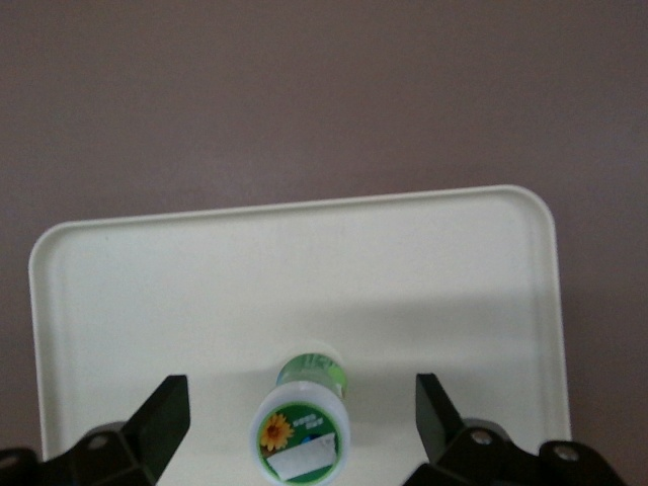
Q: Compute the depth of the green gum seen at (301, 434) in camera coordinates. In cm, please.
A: 20.5 centimeters
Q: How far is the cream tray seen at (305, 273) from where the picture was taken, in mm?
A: 294 millimeters
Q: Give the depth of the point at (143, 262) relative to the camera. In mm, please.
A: 300 millimeters
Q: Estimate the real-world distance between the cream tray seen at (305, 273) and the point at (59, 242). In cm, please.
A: 19.4 centimeters
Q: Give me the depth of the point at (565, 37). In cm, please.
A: 28.8 centimeters
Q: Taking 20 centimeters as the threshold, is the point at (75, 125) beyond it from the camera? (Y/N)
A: Y
